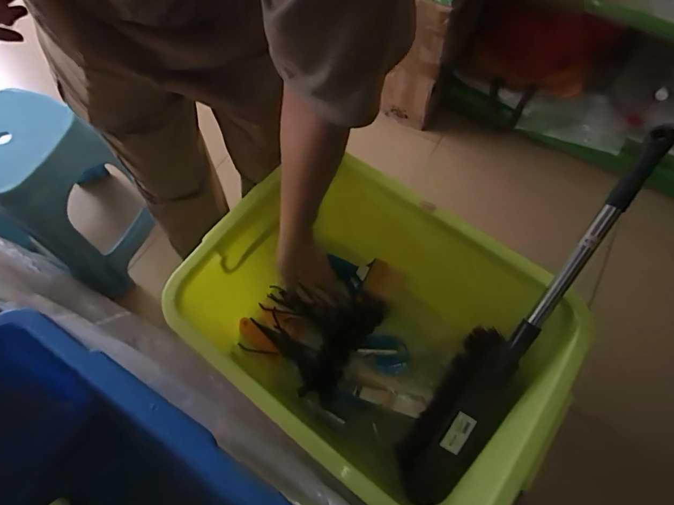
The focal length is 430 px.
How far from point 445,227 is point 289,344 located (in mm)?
336

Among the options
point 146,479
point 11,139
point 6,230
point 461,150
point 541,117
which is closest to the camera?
point 146,479

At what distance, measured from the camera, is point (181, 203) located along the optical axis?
2.937 feet

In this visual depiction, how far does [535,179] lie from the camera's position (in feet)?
4.79

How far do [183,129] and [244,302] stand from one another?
346mm

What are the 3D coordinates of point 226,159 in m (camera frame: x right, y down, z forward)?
(-0.344, -0.290, 1.295)

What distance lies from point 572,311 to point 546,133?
0.96 metres

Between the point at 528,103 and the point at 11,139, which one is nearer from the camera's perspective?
the point at 11,139

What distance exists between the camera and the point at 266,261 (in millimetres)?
874

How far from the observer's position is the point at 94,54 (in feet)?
1.70

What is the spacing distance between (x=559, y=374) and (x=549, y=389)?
0.02 meters

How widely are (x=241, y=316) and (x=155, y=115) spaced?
15.69 inches

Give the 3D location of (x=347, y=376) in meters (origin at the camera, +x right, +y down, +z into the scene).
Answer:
(0.017, 0.217, 0.763)

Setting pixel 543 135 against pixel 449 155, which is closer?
pixel 543 135

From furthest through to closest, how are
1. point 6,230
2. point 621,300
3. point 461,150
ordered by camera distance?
1. point 621,300
2. point 461,150
3. point 6,230

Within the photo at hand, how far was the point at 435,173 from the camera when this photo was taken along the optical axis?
1.56m

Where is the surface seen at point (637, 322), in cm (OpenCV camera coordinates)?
(119.7, 27.7, 173.9)

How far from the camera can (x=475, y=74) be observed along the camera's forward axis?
4.600 feet

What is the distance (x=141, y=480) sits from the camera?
379mm

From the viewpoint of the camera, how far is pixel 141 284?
123.4cm

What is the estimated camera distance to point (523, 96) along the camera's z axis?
4.446 feet

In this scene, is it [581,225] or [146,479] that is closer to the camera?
[146,479]

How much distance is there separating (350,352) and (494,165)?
3.375 feet
